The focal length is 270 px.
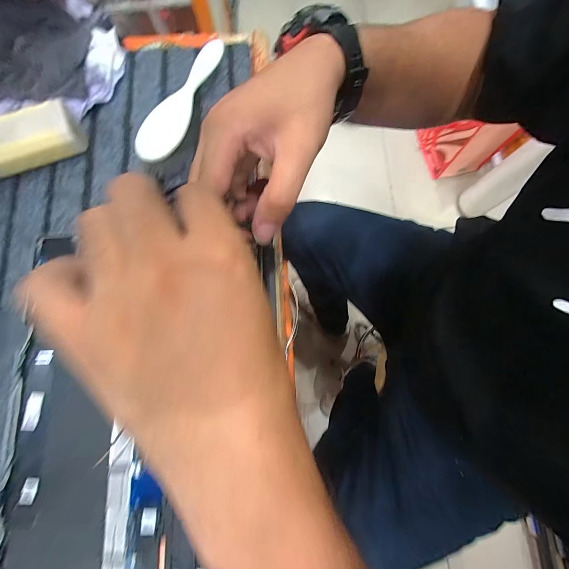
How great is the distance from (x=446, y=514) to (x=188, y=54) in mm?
655

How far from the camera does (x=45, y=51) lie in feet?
0.909

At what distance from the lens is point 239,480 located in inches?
3.83

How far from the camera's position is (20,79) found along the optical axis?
10.69 inches

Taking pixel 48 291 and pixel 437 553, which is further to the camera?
pixel 437 553

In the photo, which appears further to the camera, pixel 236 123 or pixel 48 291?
pixel 236 123

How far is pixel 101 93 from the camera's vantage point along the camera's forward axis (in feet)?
0.893

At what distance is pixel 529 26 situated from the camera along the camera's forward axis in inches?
8.41

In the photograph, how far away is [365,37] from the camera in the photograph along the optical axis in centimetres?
19.2

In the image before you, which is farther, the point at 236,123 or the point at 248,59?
the point at 248,59

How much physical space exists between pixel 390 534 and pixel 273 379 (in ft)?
1.411

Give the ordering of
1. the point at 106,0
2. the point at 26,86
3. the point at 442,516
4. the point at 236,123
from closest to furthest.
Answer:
the point at 236,123
the point at 26,86
the point at 442,516
the point at 106,0

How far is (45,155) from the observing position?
0.816ft

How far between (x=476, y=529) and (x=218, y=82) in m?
0.645

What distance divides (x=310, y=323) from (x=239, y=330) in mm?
859

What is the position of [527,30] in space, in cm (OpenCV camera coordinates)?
(19.4, -20.3, 21.5)

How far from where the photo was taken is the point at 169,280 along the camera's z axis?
3.64 inches

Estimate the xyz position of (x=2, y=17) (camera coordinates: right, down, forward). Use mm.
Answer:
(-274, -260, 262)

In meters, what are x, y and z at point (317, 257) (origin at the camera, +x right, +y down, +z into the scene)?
(0.067, -0.056, 0.549)

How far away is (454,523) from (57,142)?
644 millimetres

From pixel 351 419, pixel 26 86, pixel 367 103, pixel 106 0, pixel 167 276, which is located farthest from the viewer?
pixel 106 0

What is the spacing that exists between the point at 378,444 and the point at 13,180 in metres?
0.549

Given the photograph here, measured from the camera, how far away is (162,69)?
289mm
